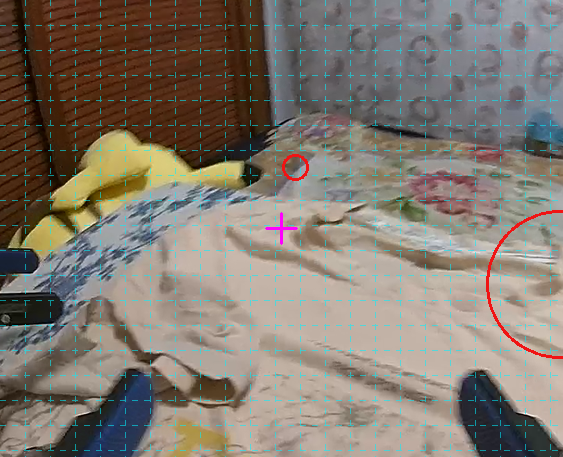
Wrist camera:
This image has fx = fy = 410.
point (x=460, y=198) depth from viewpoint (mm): 978
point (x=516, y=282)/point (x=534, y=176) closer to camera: point (x=516, y=282)
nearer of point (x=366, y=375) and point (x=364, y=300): point (x=366, y=375)
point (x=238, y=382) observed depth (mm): 233
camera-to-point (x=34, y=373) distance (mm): 232
